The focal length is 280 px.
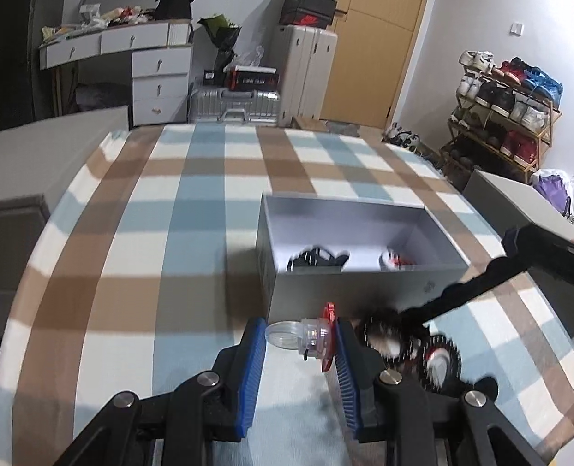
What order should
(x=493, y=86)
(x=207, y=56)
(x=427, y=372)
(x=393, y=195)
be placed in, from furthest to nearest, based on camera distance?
1. (x=207, y=56)
2. (x=493, y=86)
3. (x=393, y=195)
4. (x=427, y=372)

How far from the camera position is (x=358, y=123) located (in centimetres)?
239.4

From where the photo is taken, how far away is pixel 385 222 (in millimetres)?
300

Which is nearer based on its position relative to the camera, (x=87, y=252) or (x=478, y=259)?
(x=87, y=252)

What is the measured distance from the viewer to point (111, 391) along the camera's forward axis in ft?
0.492

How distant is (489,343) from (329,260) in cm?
20.2

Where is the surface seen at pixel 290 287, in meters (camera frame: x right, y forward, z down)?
(0.002, 0.194, 0.038)

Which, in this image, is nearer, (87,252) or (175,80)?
(87,252)

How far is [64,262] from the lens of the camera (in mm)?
228

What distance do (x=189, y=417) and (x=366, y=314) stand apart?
202mm

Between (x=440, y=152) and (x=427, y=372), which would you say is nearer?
(x=427, y=372)

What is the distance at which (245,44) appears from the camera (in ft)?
5.611

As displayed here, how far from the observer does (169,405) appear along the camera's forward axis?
63mm

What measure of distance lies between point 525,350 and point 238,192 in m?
0.419

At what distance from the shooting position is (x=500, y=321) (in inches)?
10.13

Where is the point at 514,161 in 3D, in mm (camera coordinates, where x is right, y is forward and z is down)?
(1187, 1106, -412)

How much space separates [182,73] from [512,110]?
1.834 meters

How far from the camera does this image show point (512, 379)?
0.194 m

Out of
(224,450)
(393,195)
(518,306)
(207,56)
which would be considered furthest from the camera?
(207,56)

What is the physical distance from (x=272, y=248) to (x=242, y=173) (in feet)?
0.792

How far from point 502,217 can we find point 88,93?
6.965 ft

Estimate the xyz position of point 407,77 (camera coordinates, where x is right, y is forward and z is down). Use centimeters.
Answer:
(106.5, 212.9, -144.0)

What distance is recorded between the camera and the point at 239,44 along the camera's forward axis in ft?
5.575
